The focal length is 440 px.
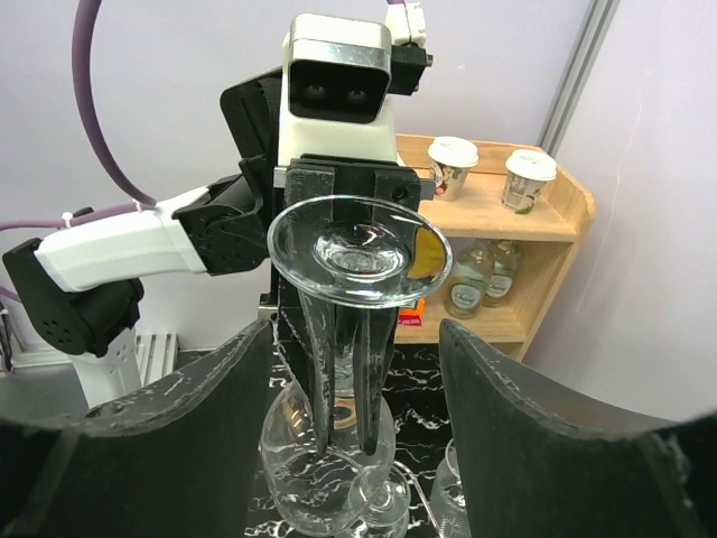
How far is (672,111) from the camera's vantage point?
0.614m

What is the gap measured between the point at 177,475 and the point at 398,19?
18.8 centimetres

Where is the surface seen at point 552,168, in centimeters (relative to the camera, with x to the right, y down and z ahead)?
(27.2, -15.1, 62.6)

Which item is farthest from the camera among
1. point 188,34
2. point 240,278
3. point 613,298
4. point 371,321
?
point 240,278

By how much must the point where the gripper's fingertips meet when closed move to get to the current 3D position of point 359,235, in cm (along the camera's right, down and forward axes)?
(0.0, -3.5, 3.1)

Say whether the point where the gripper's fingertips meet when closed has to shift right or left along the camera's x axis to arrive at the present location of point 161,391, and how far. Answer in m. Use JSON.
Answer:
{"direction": "left", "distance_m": 0.038}

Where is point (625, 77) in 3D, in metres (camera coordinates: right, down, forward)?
(0.415, -0.310, 0.686)

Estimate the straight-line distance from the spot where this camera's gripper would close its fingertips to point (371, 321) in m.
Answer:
0.040

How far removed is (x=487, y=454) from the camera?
9.3cm

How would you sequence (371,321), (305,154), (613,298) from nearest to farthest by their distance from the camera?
(371,321) < (305,154) < (613,298)

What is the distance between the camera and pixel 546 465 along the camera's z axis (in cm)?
6.4

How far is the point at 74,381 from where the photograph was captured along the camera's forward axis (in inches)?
32.38

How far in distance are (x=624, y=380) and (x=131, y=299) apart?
0.743 metres

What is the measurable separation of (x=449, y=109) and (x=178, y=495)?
0.800 meters

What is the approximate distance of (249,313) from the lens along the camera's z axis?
948 millimetres

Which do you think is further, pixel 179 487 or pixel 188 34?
pixel 188 34

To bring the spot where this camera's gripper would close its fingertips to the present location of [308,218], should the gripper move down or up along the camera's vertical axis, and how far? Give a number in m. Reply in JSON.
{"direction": "up", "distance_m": 0.042}

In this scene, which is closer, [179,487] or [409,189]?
[179,487]

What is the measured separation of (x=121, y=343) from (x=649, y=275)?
2.412ft

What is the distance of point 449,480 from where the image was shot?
0.440 m

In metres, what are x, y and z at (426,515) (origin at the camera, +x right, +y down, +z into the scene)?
(0.104, 0.395, 0.713)

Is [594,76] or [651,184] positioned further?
[594,76]

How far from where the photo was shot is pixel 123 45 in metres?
0.622

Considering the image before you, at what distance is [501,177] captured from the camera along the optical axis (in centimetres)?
76.3

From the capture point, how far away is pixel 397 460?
2.572ft

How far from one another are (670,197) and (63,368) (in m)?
1.088

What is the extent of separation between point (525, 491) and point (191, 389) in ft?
0.210
